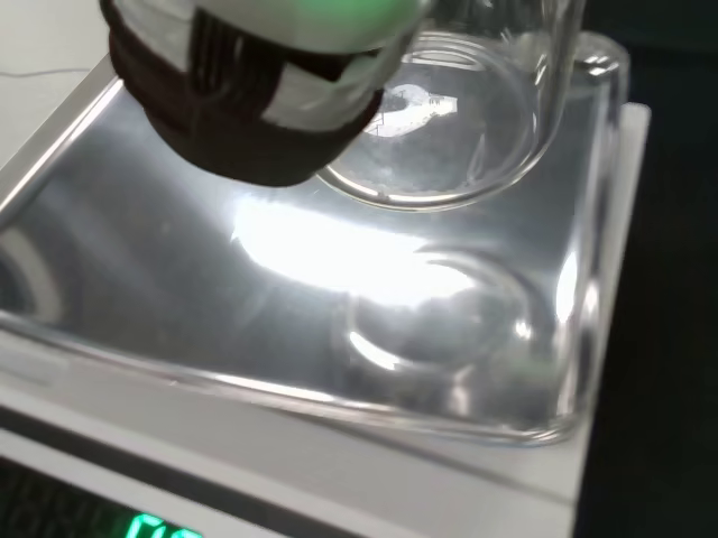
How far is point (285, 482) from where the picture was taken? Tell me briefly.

The camera is 209 millimeters from point (285, 482).

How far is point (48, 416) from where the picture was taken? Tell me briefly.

The camera is 229 millimeters from point (48, 416).

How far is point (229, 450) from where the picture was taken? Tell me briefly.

The camera is 217 millimeters from point (229, 450).

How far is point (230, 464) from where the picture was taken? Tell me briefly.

The camera is 214 millimeters from point (230, 464).

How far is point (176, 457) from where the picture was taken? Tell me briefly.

The camera is 217 millimeters from point (176, 457).

